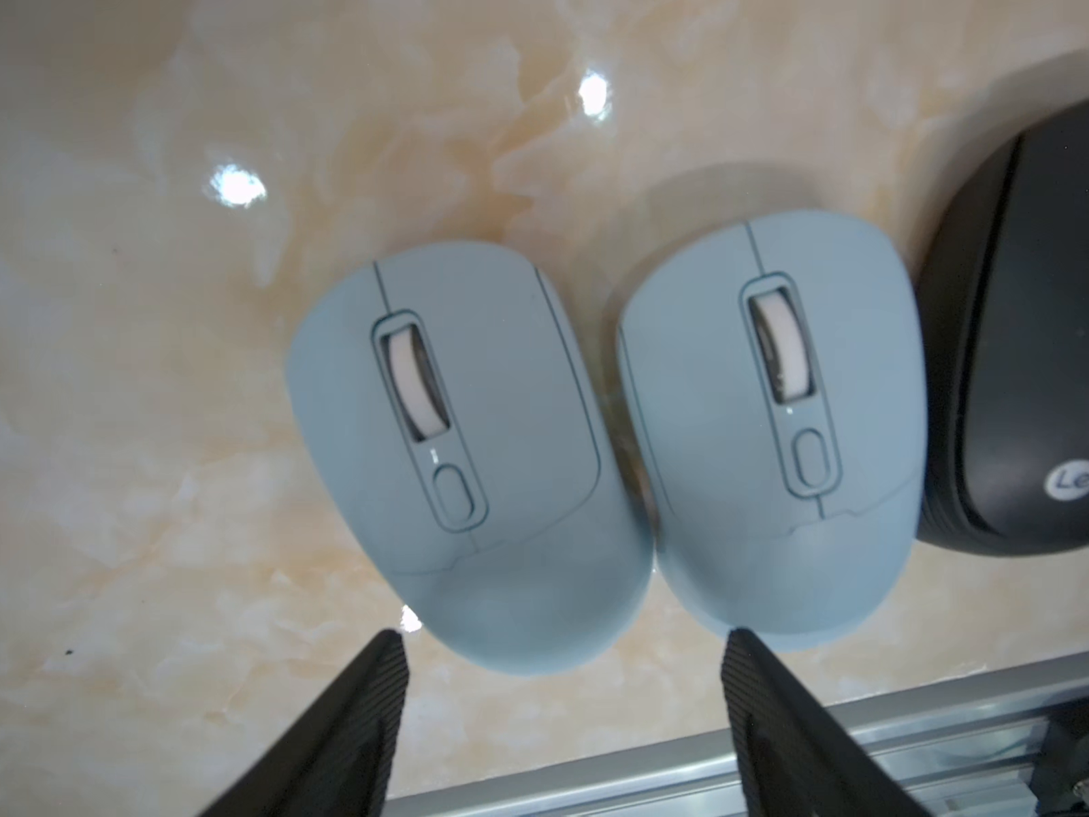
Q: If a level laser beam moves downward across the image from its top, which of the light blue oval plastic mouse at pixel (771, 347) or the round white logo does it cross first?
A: the light blue oval plastic mouse
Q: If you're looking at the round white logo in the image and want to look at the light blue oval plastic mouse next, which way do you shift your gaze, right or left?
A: left
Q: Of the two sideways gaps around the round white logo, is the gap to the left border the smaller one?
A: no
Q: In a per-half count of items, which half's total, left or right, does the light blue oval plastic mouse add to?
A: right
